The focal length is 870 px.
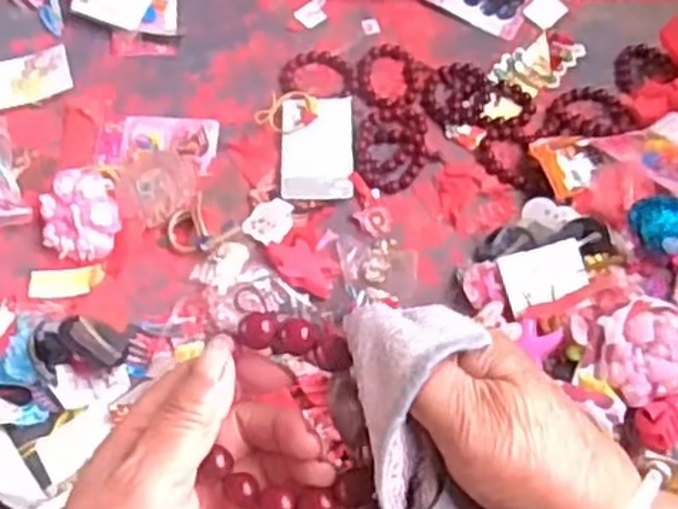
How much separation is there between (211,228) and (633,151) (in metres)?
0.468

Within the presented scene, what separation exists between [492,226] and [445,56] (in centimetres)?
24.6

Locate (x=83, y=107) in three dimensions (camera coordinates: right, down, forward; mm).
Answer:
(-303, -174, 1036)

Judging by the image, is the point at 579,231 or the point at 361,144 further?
the point at 361,144

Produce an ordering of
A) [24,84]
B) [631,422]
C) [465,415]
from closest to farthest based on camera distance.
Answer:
[465,415] < [631,422] < [24,84]

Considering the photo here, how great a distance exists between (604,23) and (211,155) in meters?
0.526

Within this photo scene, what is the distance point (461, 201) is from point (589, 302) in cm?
19.2

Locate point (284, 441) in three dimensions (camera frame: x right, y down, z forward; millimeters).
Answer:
(-20, 70, 322)

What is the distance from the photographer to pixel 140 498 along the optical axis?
0.954ft

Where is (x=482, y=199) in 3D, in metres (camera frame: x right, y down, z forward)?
(0.160, -0.061, 0.976)

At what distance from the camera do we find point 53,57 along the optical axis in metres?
1.068

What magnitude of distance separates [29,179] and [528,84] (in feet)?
1.947

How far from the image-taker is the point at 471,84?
104.9cm

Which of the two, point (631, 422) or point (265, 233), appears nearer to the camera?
point (631, 422)

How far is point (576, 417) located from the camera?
0.308 meters

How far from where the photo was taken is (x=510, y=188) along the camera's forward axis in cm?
97.9

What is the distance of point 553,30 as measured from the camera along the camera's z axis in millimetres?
1102

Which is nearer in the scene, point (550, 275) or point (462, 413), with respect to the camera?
point (462, 413)

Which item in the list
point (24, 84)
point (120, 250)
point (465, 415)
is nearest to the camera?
point (465, 415)

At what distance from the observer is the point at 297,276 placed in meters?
0.910

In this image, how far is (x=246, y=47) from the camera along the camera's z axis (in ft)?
3.591

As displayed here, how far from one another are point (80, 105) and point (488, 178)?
48.6cm

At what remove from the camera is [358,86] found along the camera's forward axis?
1.055m
